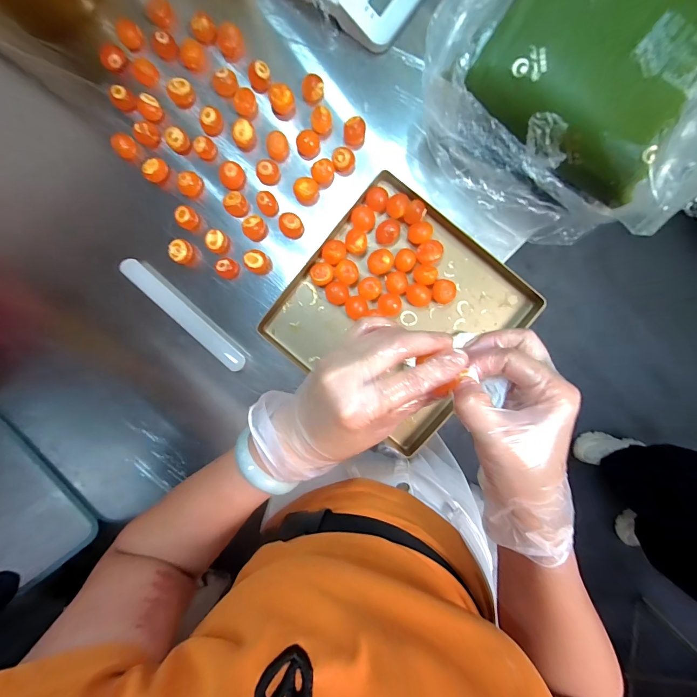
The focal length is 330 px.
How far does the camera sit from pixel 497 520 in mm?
222

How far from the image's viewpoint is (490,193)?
1.337ft

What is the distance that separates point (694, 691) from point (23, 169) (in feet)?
7.284

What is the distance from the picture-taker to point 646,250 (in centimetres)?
106.1

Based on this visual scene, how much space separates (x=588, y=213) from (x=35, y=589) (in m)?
0.823

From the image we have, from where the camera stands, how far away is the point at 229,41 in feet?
1.491

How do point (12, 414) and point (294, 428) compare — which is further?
point (12, 414)

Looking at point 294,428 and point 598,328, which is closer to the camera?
point 294,428

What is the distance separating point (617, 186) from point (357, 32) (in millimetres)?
391

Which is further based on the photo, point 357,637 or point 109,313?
point 109,313

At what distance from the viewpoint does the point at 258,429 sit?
0.239 meters

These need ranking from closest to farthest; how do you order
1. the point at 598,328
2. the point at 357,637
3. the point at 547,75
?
the point at 357,637 < the point at 547,75 < the point at 598,328

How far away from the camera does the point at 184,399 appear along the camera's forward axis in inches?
32.44

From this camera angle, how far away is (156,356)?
77.9 cm

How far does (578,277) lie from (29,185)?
162.7 centimetres

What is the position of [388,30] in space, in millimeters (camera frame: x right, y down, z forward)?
(54, -429, 447)

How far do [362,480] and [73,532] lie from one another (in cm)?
44.2

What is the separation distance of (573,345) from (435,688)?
65.44 inches

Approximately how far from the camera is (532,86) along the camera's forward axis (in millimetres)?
332

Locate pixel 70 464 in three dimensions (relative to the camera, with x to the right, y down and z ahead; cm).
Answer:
(-45.3, 19.0, 54.0)

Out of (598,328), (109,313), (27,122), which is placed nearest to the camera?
(27,122)

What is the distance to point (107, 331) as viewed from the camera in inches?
27.18

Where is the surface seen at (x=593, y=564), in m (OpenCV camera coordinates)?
(1.049, 0.922, 1.415)
